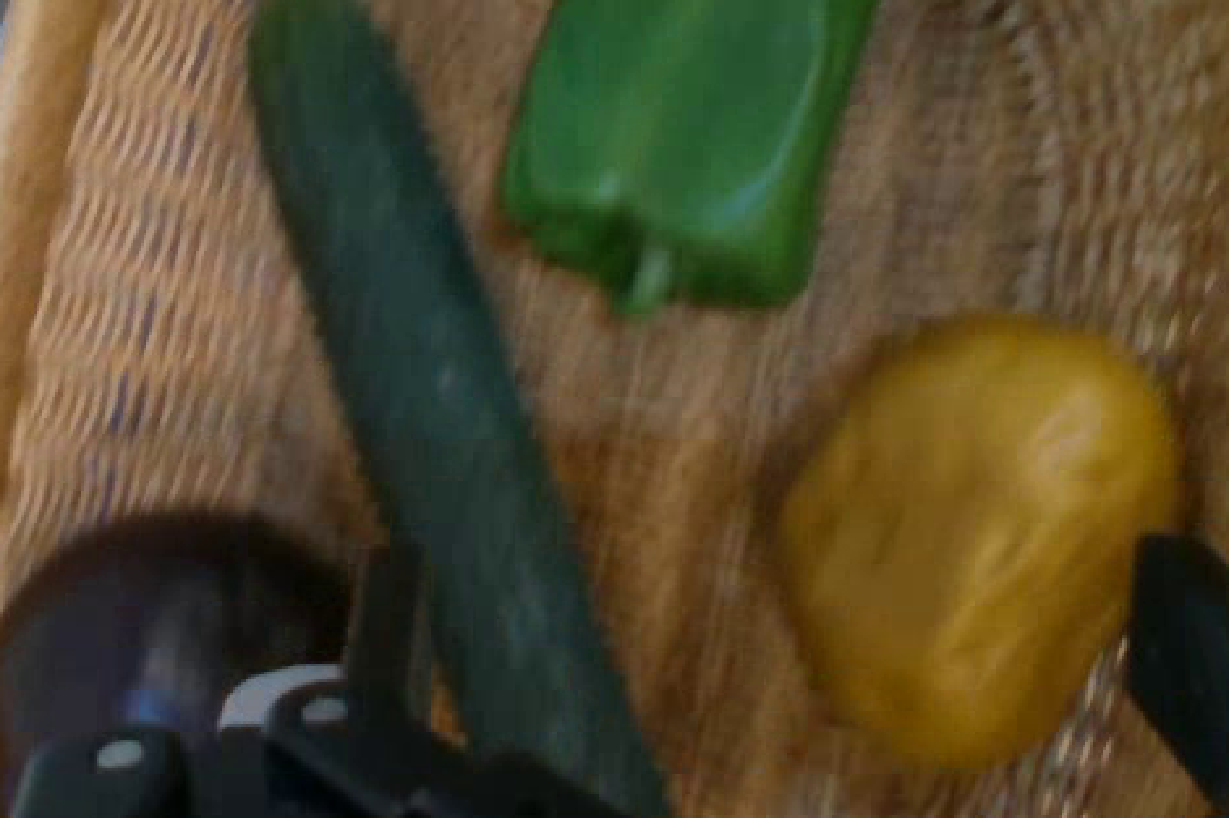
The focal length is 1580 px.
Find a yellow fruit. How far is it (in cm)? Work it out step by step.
Position in the image: (979, 529)
Endpoints: (847, 724), (1102, 335)
Size in the image = √((1102 − 847)² + (724 − 335)²) = 465 px
True size ≈ 9.0 cm
Depth = focal length × true size / size in the image = 1580 × 9.0 / 465 = 30.6 cm
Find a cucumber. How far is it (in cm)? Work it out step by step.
Position in the image: (435, 393)
Endpoints: (356, 450), (518, 391)
Size in the image = √((518 − 356)² + (450 − 391)²) = 172 px
True size ≈ 3.6 cm
Depth = focal length × true size / size in the image = 1580 × 3.6 / 172 = 33.1 cm
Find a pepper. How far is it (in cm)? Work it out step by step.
Position in the image: (689, 98)
Endpoints: (531, 69), (833, 142)
Size in the image = √((833 − 531)² + (142 − 69)²) = 311 px
True size ≈ 6.0 cm
Depth = focal length × true size / size in the image = 1580 × 6.0 / 311 = 30.5 cm
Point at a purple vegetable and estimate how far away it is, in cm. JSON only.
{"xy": [160, 631], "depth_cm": 30.8}
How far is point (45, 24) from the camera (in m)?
0.34
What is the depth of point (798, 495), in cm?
31.3
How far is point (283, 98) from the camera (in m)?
0.35
